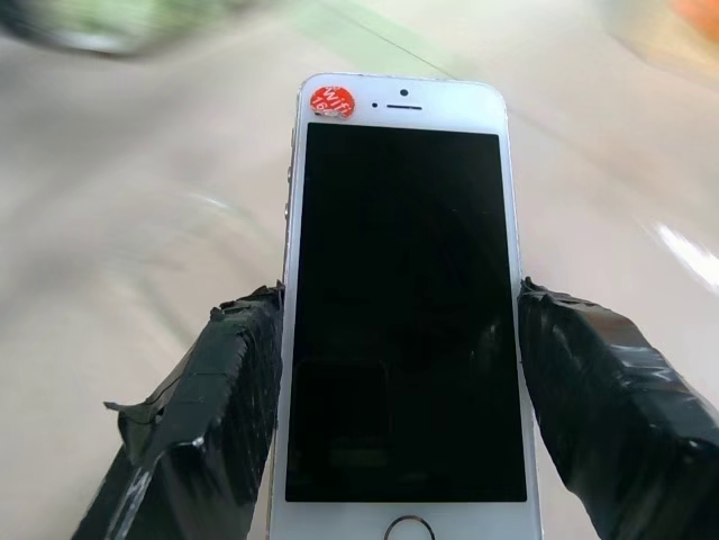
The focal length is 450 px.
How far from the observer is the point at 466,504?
8.7cm

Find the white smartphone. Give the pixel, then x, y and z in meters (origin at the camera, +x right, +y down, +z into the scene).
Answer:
(403,305), at (0.011, 0.008, 0.096)

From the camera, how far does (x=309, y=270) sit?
0.099 meters

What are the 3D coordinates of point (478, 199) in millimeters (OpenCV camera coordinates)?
(30, -17, 108)

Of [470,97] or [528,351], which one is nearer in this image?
[528,351]

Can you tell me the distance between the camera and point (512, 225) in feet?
0.348

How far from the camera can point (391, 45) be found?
11.37 inches

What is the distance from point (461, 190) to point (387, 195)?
0.061 ft

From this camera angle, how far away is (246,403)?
0.220 feet

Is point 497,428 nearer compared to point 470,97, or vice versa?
point 497,428

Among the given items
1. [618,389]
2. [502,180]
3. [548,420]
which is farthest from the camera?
[502,180]

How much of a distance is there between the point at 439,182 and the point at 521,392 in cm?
5.2

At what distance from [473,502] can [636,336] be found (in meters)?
0.045

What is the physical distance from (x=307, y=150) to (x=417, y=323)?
0.167ft

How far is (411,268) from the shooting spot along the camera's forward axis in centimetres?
10.0

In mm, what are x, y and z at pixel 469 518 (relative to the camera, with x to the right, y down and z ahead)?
(23, 49, 87)

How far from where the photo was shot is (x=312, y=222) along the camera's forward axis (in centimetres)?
10.4

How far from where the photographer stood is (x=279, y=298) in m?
0.095
